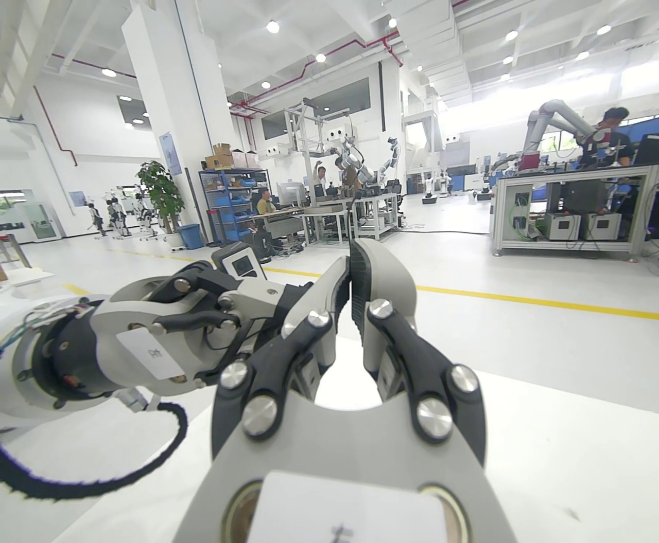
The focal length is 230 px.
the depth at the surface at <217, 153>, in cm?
421.0 cm
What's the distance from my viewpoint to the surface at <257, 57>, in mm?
5573 mm
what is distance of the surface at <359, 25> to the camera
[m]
4.571 m
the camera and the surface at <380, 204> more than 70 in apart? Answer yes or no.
Yes
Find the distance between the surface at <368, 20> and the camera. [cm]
451.1 cm
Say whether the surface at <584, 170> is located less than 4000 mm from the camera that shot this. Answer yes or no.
Yes
